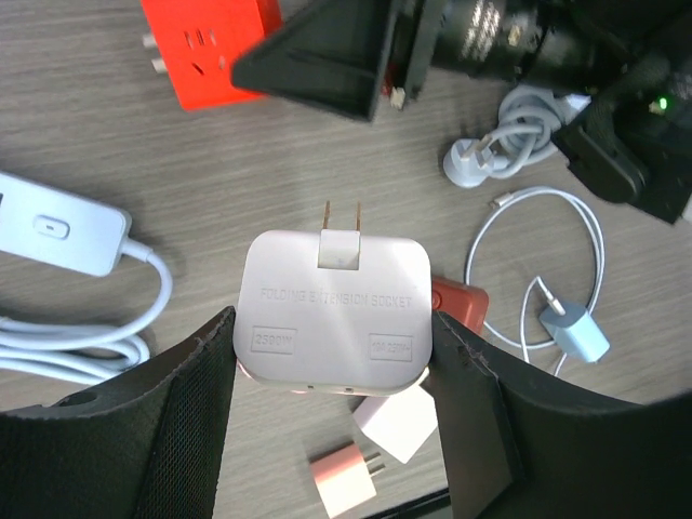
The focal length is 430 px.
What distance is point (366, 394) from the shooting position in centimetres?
13.2

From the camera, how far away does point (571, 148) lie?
23.7 centimetres

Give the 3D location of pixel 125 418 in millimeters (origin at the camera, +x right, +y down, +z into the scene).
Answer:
(-33, 23, 62)

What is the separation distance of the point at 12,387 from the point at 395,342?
29.4 centimetres

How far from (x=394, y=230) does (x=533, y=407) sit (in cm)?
27.9

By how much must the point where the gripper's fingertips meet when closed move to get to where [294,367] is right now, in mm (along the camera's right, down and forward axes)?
(-12, 13, -23)

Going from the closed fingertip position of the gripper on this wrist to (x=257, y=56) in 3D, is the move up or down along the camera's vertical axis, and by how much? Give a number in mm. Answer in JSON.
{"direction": "up", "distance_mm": 124}

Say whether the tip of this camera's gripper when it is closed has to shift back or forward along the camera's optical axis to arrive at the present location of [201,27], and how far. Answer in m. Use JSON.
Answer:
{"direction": "forward", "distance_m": 0.067}

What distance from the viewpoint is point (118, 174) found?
11.13 inches

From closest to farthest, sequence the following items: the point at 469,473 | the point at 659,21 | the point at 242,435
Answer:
the point at 469,473, the point at 659,21, the point at 242,435

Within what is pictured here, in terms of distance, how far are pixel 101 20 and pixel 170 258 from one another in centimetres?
15.8

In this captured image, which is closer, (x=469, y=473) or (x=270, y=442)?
(x=469, y=473)

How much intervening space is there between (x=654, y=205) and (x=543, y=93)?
0.12m

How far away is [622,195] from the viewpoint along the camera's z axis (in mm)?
231

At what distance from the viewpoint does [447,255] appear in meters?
0.36

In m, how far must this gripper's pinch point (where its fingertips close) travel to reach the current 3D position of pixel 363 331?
0.02

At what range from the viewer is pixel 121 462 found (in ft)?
0.20

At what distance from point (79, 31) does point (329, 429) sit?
1.101ft

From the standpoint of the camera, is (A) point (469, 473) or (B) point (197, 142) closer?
(A) point (469, 473)

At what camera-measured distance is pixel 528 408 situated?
69 millimetres

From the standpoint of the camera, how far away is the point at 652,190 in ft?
0.75

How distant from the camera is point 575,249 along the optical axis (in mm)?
391

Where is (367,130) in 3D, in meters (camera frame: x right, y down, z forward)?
(0.015, -0.100, 0.323)

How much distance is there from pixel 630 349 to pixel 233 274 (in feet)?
1.31

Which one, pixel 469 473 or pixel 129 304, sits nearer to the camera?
pixel 469 473

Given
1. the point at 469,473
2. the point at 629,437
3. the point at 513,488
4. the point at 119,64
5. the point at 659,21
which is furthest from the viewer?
the point at 119,64

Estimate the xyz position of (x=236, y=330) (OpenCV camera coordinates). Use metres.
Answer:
(-0.034, 0.021, 0.130)
